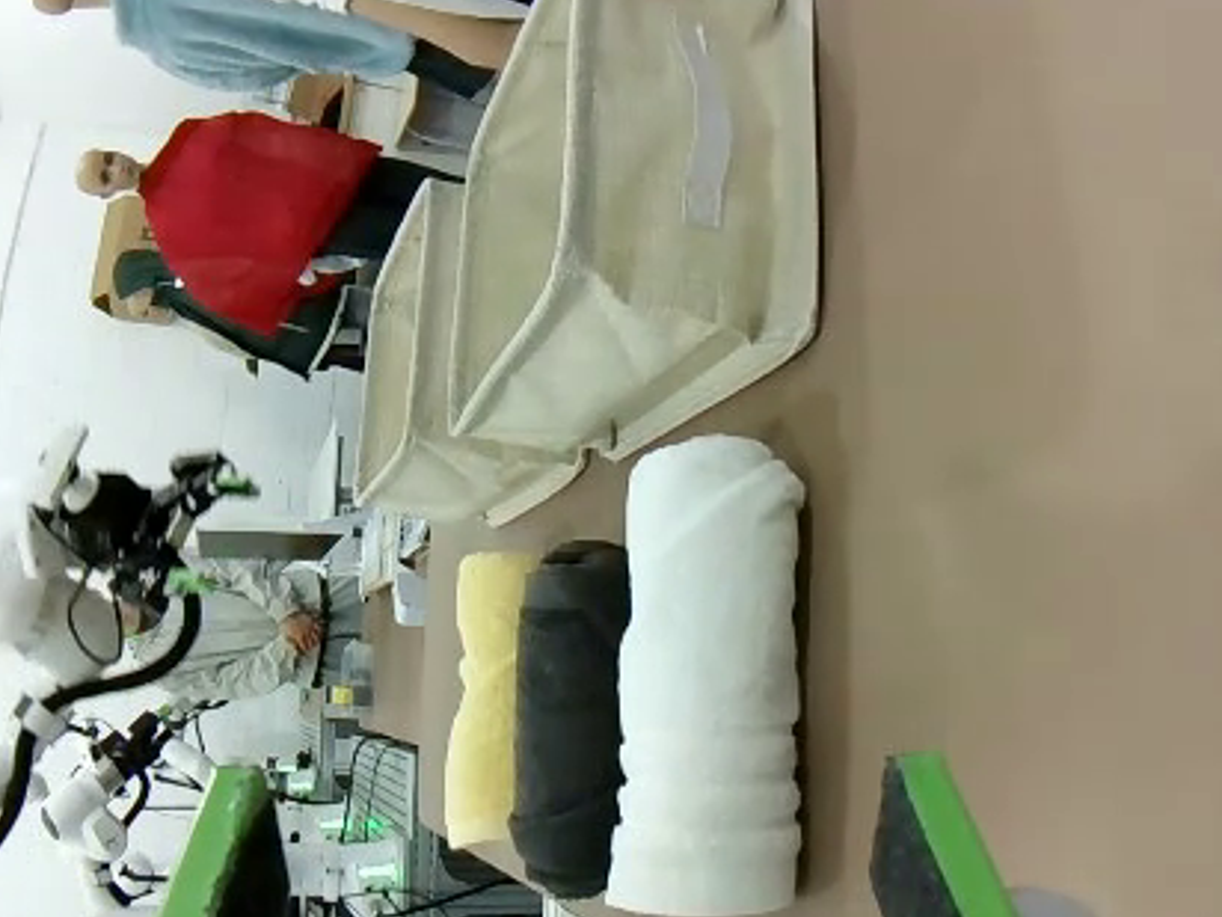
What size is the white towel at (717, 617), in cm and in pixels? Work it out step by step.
Real span: about 20.4 cm
Endpoints: (700, 915), (728, 438)
Span in the image = sqrt((728 - 700)^2 + (915 - 438)^2) = 478 px
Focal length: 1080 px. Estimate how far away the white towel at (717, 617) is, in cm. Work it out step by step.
Depth = focal length * real span / span in the image = 1080 * 20.4 / 478 = 46.1 cm
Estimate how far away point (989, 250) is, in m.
0.386
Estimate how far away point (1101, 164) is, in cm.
33.0
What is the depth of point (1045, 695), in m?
0.336
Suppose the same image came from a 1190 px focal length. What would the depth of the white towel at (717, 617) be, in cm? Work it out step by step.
Depth = focal length * real span / span in the image = 1190 * 20.4 / 478 = 50.8 cm
